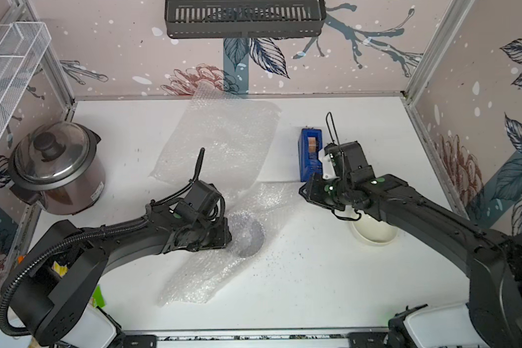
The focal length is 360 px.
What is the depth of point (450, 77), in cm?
107.7
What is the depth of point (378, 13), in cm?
105.3
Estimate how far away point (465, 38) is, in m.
1.018
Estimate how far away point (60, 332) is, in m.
0.455
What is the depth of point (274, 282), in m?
0.849
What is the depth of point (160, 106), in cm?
124.5
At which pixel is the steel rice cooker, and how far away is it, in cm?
(57, 166), 85.6 cm
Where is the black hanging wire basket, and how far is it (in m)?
(209, 14), 1.083 m
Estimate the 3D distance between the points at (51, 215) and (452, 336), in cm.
89.4
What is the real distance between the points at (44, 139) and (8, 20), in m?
0.342
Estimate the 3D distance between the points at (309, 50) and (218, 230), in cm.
66.0
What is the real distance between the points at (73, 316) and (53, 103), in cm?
92.1
